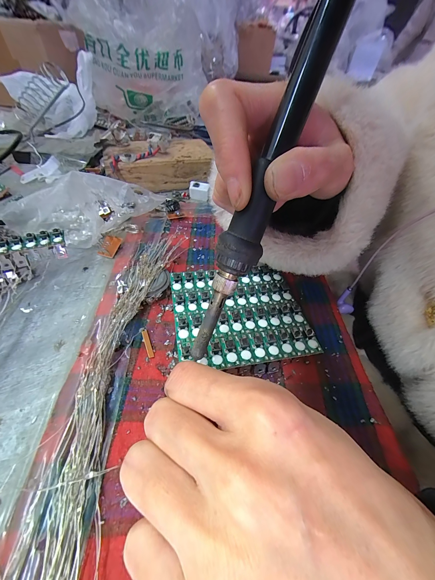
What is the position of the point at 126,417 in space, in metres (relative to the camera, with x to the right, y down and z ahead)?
(-0.053, 0.074, 0.141)

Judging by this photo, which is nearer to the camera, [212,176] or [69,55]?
[212,176]

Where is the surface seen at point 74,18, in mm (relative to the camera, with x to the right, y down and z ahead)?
(-226, -428, 383)

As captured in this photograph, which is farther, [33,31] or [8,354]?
[33,31]

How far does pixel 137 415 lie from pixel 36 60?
75.7 centimetres

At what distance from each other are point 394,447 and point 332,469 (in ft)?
0.365

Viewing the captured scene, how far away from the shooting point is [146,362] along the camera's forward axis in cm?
16.4

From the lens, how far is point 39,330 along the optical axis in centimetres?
17.8

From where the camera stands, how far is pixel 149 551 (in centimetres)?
7.1

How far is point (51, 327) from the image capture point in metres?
0.181

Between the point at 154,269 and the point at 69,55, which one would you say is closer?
the point at 154,269

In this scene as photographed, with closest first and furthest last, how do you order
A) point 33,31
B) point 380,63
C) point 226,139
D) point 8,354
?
point 226,139
point 8,354
point 33,31
point 380,63

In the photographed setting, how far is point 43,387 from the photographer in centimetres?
15.2

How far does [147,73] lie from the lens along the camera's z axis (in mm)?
434

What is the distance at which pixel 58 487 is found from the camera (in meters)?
0.115

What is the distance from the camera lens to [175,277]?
19.4 cm

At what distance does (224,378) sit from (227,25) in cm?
147.3

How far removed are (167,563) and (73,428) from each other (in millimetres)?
89

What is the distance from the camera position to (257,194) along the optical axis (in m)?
0.112

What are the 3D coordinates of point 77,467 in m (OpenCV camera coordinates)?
(-0.069, 0.087, 0.119)

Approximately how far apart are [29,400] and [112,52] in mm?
531

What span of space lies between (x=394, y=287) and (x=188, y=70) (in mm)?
561

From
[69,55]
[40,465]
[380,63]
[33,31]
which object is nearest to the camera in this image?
[40,465]
